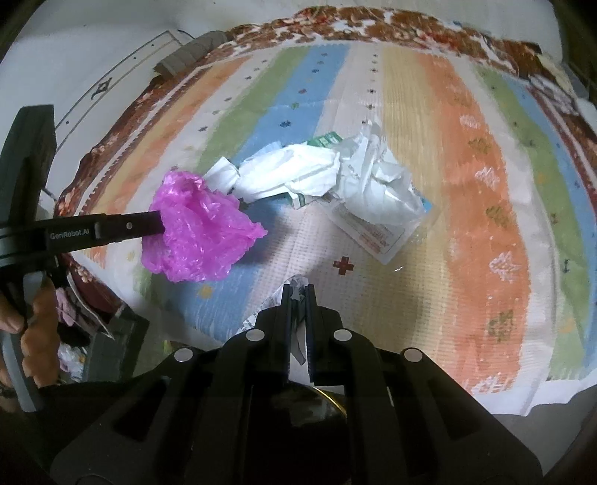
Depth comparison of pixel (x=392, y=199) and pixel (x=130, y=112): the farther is pixel (x=130, y=112).
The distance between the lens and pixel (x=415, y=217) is twenty-one centimetres.
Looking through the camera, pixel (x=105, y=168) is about fifty centimetres away.
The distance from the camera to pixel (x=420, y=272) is twenty centimetres.
